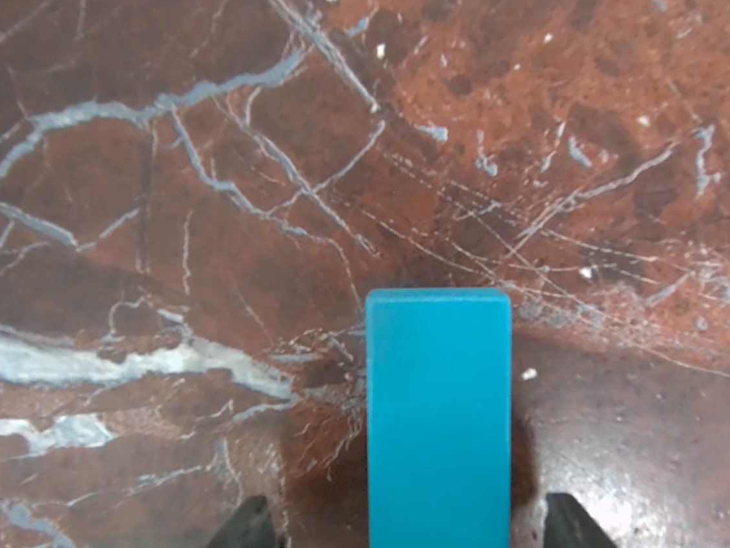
Operator: As viewed from the wrist camera, by how much is the teal block at (x=438, y=477) above or below the gripper's line, in m? Reply in plain English.
Robot: Go 0.013 m up.
Operator: What distance is the teal block at (x=438, y=477) from the camera at, in m? Reply in plain English.
Robot: Approximately 0.089 m.
